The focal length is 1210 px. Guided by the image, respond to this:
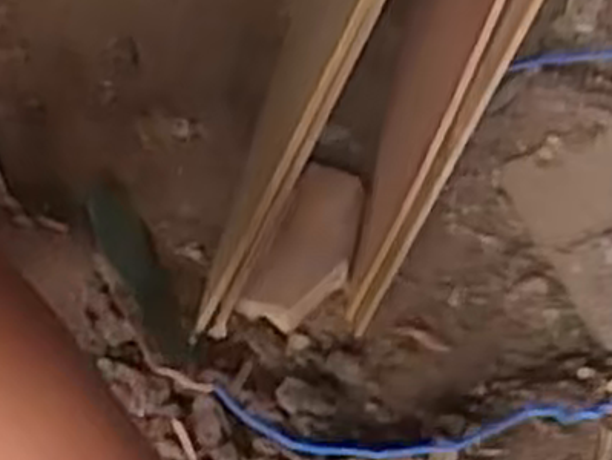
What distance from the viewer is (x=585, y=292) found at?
20.45 inches

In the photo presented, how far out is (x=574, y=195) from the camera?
55.2 centimetres

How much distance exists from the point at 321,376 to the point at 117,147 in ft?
0.561

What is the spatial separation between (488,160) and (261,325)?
0.473ft

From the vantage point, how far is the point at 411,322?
1.719ft

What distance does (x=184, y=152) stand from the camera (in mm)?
598

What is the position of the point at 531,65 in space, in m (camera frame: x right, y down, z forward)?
(0.111, -0.082, 0.601)

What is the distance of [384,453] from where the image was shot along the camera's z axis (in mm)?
441

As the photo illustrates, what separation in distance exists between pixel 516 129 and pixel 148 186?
0.180 metres

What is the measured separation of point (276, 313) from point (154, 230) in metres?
0.089

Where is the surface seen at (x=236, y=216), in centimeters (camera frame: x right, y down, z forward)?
(-2.8, -0.5, 49.9)

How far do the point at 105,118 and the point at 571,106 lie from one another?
229 mm

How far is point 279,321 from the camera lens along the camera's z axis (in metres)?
0.525

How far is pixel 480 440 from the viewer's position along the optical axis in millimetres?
458

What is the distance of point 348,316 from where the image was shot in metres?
0.528

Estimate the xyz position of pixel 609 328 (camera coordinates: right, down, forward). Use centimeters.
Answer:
(12.7, 4.1, 50.1)

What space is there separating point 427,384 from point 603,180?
0.428ft

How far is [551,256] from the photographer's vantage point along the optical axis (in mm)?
535
